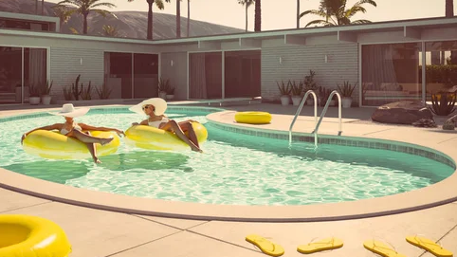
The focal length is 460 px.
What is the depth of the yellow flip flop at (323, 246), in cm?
311.7
